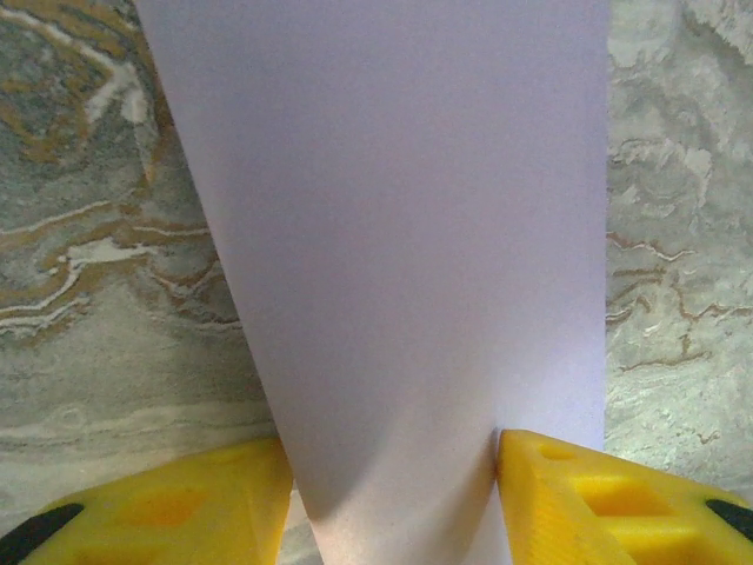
From the wrist cam's point of view, where is the paper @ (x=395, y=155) relative to the gripper's aim, horizontally and vertically?
[1] 0.1 cm right / 5.6 cm down [2] 0.1 cm right / 5.6 cm up
-> [2]
How far must the end effector move forward until its tips are level with the paper?
-> 1.7 cm
